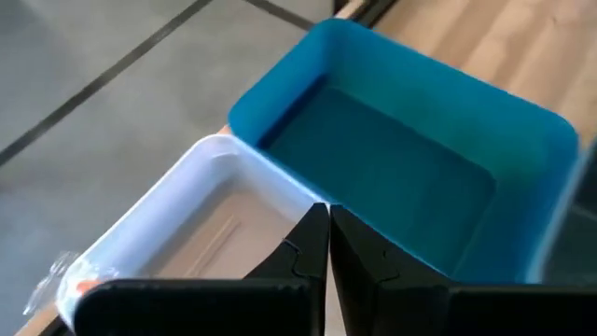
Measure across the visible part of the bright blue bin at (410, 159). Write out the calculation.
Real size ≈ 19.3 cm
Edges: (255, 84), (555, 219)
Size in the image = sqrt((555 - 255)^2 + (219 - 84)^2) = 329 px
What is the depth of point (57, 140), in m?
1.260
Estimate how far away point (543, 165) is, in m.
0.201
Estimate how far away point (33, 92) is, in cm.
144.4
